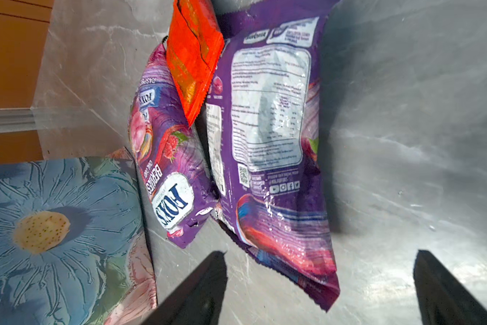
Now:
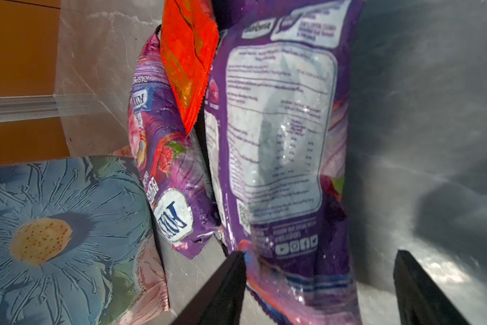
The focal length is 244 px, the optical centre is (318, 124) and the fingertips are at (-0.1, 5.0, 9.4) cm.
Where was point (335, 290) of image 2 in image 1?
[313, 222]
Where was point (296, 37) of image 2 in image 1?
[284, 40]
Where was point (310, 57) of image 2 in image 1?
[293, 53]
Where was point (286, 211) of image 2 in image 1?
[277, 163]
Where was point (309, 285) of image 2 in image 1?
[293, 215]
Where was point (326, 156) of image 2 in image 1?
[305, 122]
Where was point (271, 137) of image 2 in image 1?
[267, 109]
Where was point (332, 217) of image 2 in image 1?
[310, 173]
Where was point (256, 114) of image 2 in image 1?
[256, 92]
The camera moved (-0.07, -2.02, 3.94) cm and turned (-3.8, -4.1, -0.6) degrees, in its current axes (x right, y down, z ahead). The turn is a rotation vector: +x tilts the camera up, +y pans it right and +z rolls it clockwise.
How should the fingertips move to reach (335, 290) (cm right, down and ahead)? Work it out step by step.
Same point in image 1: (313, 222)
Lens distortion: small
With the camera's turn undone = (313, 222) rotated by (3.8, 4.1, 0.6) degrees = (329, 204)
Disparity in y = 204 - 290 = -86 px
Pixels from centre = 204 - 124 = 80 px
Depth = (focal length * move down - pixels from centre * move ahead) / disparity = (244 * (-2.02) - 80 * 3.94) / (-86) = (-492.88 - 315.2) / (-86) = -808.08 / (-86) = 9.4 cm
Right of the camera ≈ 0.7 cm
Down from the camera ≈ 6.0 cm
Offset = (right, down, depth) - fingertips = (0.7, 6.0, 9.4) - (-0.1, 5.0, 9.4) = (0.8, 1.0, 0.0) cm
Between the fingers? yes
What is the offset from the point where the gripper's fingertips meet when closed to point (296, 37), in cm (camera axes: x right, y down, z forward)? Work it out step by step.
Same point in image 1: (284, 40)
Lens distortion: small, but non-square pixels can throw off triangulation
Depth by eye ≈ 7.9 cm
Right of the camera ≈ -0.7 cm
Down from the camera ≈ -2.6 cm
Offset = (right, down, depth) - fingertips = (-0.7, -2.6, 7.9) - (-0.1, 5.0, 9.4) = (-0.6, -7.6, -1.5) cm
Between the fingers? no
